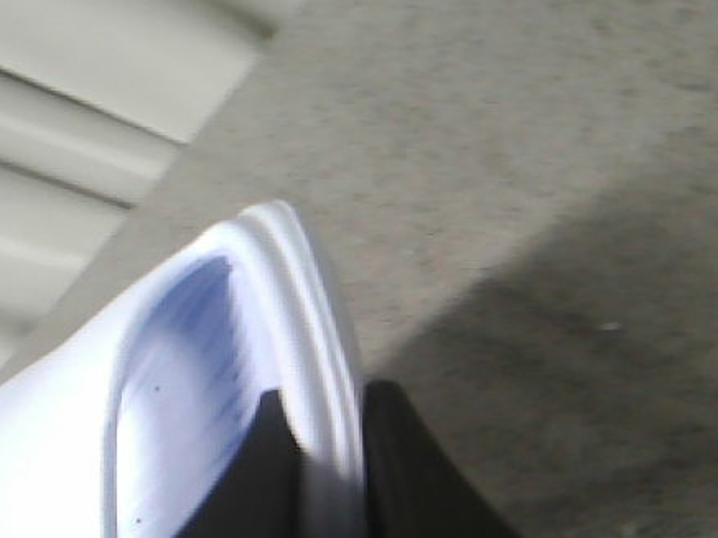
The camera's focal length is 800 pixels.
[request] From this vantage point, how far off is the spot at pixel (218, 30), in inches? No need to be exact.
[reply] The distance from the camera to the spot at pixel (218, 30) is 20 in.
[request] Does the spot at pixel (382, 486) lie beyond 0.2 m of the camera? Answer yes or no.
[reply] no
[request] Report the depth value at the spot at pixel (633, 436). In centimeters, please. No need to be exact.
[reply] The camera is separated from the spot at pixel (633, 436) by 25 cm.
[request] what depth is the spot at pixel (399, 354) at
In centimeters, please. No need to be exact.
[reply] The distance from the camera to the spot at pixel (399, 354) is 34 cm.
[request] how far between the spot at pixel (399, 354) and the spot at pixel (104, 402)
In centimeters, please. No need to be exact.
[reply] The estimated distance from the spot at pixel (104, 402) to the spot at pixel (399, 354) is 20 cm.
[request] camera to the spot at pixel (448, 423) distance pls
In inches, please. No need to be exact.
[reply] The z-distance from the camera to the spot at pixel (448, 423) is 12 in.
